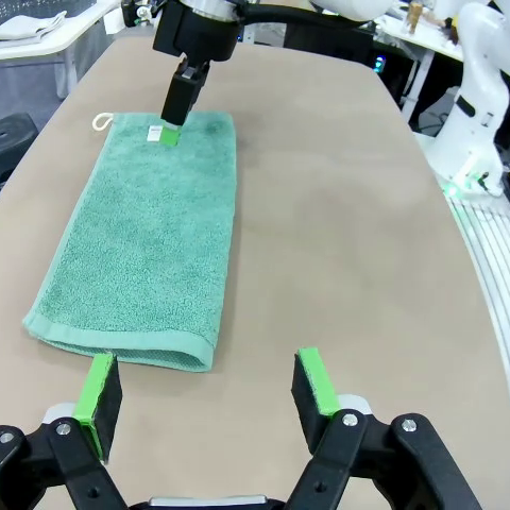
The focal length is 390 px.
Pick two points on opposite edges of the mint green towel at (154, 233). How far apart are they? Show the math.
Real span ≈ 17.4 cm
Opposite edges: (70, 220), (228, 245)
Span in the image = √((228 − 70)² + (245 − 220)²) = 160 px
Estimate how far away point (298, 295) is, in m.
0.363
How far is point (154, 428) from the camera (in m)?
0.278
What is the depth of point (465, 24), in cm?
54.3
